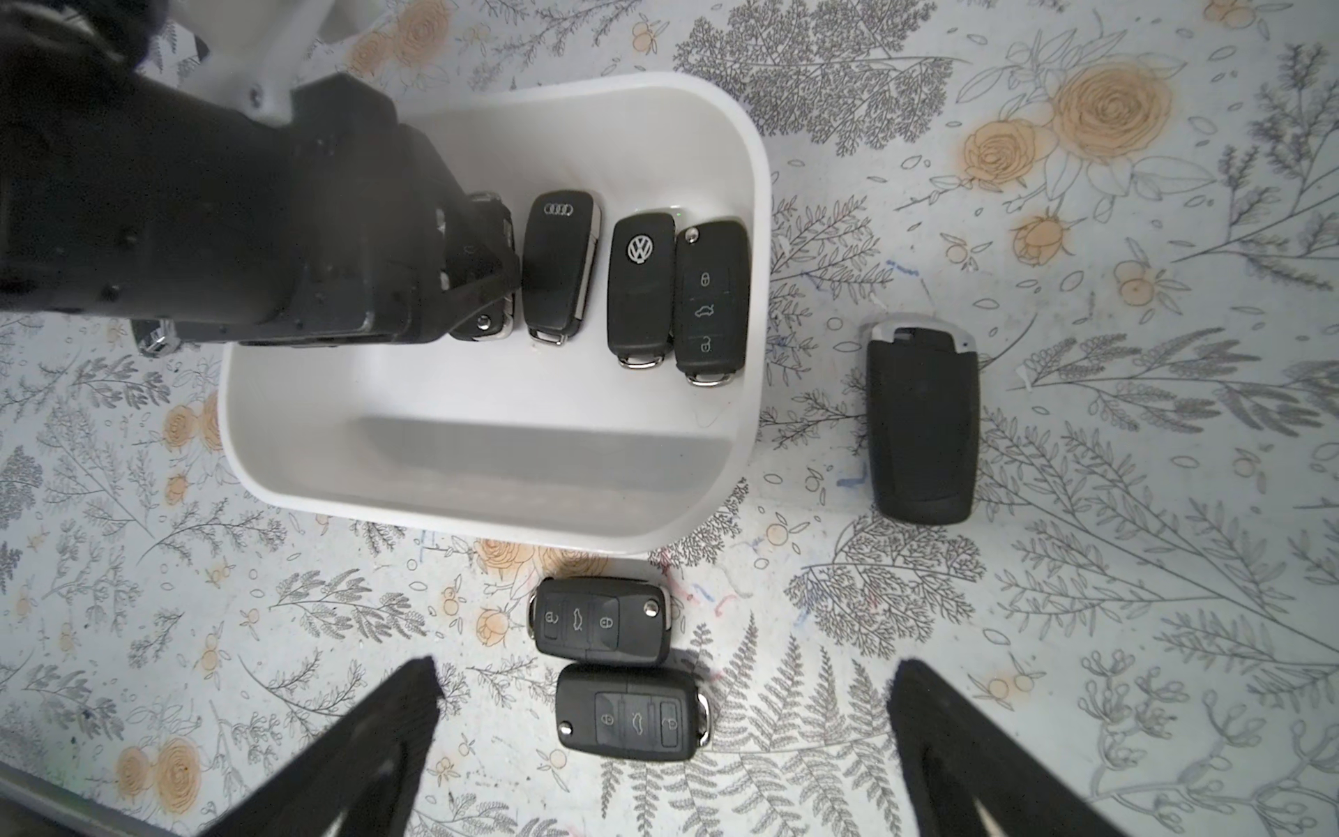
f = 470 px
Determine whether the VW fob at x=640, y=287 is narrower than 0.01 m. No.
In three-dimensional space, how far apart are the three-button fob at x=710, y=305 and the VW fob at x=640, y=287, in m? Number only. 0.034
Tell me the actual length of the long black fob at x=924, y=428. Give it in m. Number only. 0.080
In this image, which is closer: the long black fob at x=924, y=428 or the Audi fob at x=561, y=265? long black fob
